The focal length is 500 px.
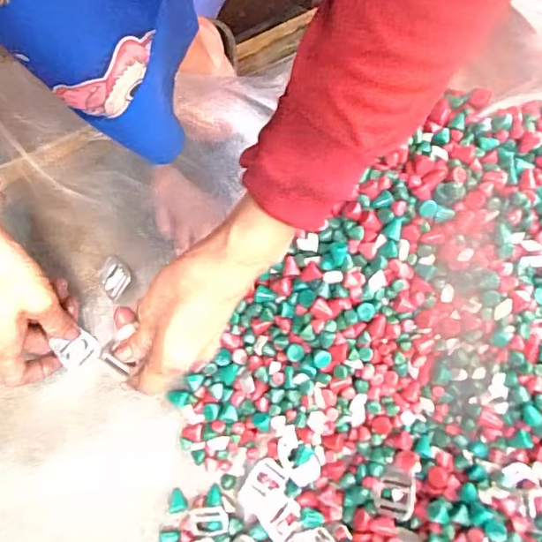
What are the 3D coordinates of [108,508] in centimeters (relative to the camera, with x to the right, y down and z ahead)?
(-13.1, 19.1, 40.6)

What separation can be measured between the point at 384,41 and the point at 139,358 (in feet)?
0.813

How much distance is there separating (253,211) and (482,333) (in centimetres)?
23.0

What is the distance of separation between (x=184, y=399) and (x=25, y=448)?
134mm

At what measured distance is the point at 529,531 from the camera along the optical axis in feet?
1.145

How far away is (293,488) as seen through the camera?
389 mm

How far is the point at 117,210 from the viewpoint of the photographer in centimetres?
42.8

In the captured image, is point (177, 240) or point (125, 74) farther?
point (177, 240)

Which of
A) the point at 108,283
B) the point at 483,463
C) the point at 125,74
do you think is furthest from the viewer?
the point at 108,283

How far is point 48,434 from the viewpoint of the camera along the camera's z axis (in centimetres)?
41.4

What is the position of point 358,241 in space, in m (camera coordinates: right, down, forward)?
(0.068, -0.023, 0.392)

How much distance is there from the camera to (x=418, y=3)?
0.216m

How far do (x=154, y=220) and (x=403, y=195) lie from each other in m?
0.205

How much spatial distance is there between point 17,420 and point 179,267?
0.220 meters

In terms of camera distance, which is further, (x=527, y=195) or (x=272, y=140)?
(x=527, y=195)

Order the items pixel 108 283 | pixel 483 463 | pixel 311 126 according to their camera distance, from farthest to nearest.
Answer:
pixel 108 283
pixel 483 463
pixel 311 126

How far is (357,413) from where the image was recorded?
401 millimetres

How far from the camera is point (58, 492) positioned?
1.327ft

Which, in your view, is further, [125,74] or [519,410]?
[519,410]

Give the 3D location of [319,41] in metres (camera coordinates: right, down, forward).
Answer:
(0.024, -0.115, 0.254)

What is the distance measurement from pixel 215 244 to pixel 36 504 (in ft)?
0.892

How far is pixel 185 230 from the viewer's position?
0.417 meters

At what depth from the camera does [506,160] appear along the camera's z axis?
1.324 ft
